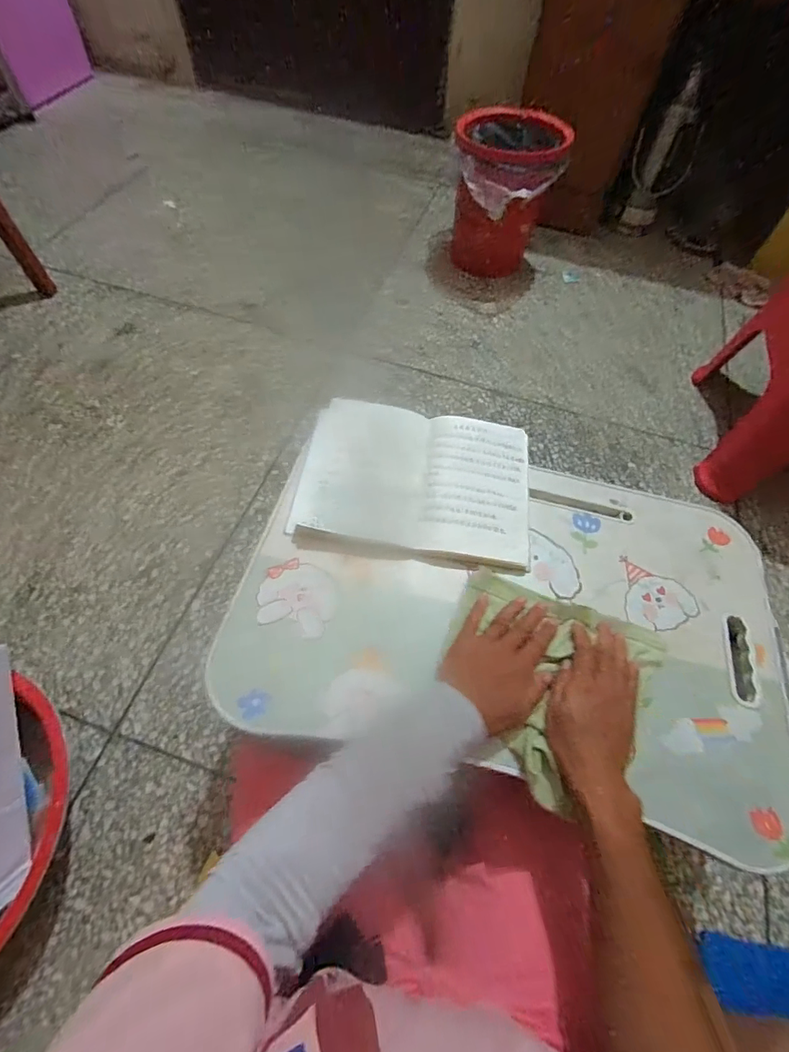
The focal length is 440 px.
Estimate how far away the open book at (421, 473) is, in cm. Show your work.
Endpoints: (302, 467), (528, 503)
Real span: about 29.3 cm
Span in the image = sqrt((528 - 302)^2 + (503 - 467)^2) = 229 px
Distance = focal length * real span / span in the image = 440 * 29.3 / 229 = 56.3 cm
